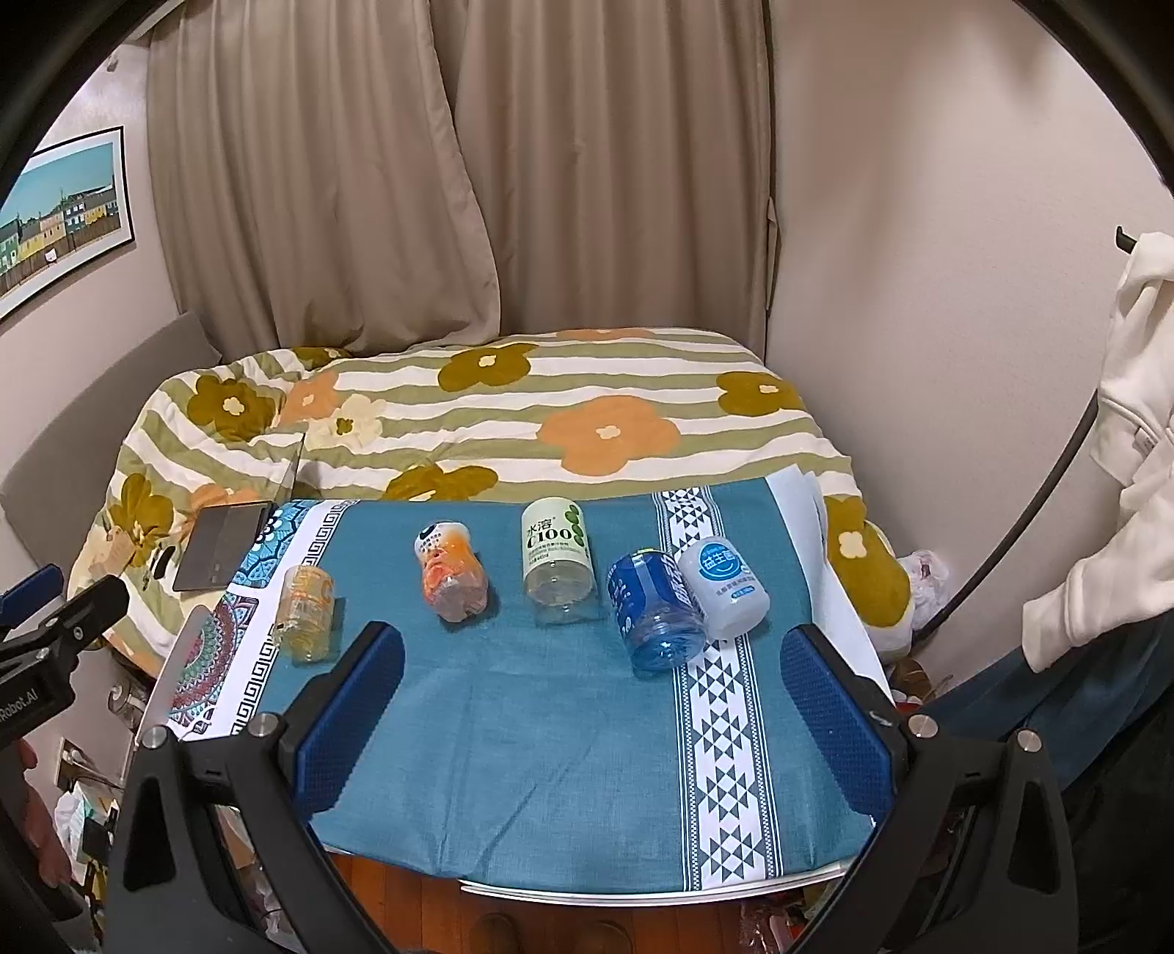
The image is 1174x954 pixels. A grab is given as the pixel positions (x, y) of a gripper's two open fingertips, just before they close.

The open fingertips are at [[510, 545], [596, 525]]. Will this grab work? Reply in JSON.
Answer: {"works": true}

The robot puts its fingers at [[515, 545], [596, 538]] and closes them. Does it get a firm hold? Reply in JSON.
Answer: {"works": true}

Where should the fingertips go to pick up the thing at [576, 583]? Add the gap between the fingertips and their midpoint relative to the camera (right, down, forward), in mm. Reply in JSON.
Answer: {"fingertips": [[514, 558], [599, 550]], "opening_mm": 81, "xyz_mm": [-30, 51, 419]}

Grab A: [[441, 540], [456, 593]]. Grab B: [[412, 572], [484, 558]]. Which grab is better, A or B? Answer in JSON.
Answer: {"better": "B", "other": "finger_hits_object"}

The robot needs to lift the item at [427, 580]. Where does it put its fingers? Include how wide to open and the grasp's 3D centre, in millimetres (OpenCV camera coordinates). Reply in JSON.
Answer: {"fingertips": [[417, 586], [486, 558]], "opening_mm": 73, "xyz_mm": [-129, 68, 410]}

